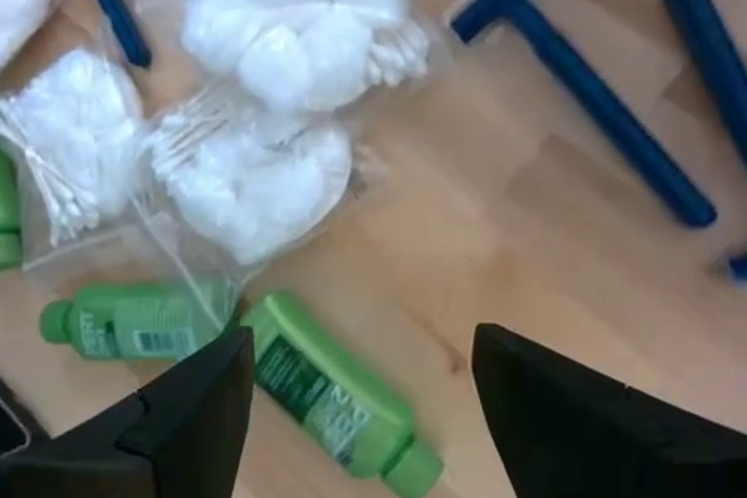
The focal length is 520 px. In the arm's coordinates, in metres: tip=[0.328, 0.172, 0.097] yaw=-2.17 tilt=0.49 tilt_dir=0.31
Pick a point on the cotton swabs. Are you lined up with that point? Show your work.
Cotton swabs: pixel (73, 127)
Where the gripper would land: (454, 297)
Gap right in the image ≈ -0.172 m
Gap up in the image ≈ 0.075 m
Image right, in the arm's axes = (cos(yaw), sin(yaw)) = (cos(-2.17), sin(-2.17)) = (-0.564, -0.826)
Image up, in the arm's axes = (-sin(yaw), cos(yaw)) = (0.826, -0.564)
Move = gap right · image right + gap up · image up = -0.172 · (-0.564, -0.826) + 0.075 · (0.826, -0.564) = (0.159, 0.100) m
Target = tip + move = (0.328, 0.172) + (0.159, 0.100) = (0.487, 0.272) m
Length of the move = √(0.159² + 0.100²) = 0.188 m
Lined up (within 0.02 m)? 0.188 ≥ 0.02, so no
